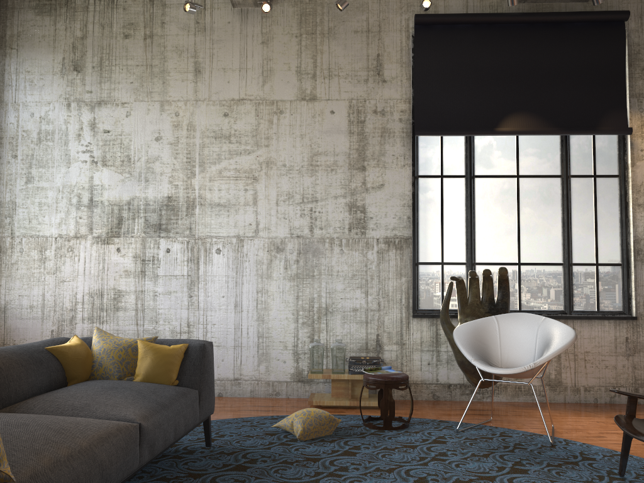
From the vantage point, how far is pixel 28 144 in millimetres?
6778

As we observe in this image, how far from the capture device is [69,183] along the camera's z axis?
6724mm

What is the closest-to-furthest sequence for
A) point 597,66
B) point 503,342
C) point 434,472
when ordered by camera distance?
point 434,472, point 503,342, point 597,66

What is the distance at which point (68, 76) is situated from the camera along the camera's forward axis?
6816 mm

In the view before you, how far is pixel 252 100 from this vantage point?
6.69 m

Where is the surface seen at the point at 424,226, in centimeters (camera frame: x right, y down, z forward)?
(121, -40, 660)

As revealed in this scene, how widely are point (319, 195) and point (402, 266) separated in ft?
4.20

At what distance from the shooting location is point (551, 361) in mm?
6320

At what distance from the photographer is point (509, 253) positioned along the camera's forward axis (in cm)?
653

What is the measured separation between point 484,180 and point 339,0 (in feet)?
8.55

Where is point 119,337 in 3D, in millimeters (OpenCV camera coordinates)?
(-1463, 562, 4021)

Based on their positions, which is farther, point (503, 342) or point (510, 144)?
point (510, 144)

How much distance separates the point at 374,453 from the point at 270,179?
11.7ft

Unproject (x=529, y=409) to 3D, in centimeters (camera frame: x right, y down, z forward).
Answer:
(220, 158, 590)

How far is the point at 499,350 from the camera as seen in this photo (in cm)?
521

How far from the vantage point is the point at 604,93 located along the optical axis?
647cm

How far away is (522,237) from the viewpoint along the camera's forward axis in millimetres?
6533

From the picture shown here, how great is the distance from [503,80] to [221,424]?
4946 millimetres

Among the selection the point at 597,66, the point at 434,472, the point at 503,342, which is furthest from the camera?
the point at 597,66

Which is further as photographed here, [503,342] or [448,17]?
[448,17]

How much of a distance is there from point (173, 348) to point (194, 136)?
11.4 ft

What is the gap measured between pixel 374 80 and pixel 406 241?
1.95 metres

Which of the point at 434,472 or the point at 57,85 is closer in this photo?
the point at 434,472
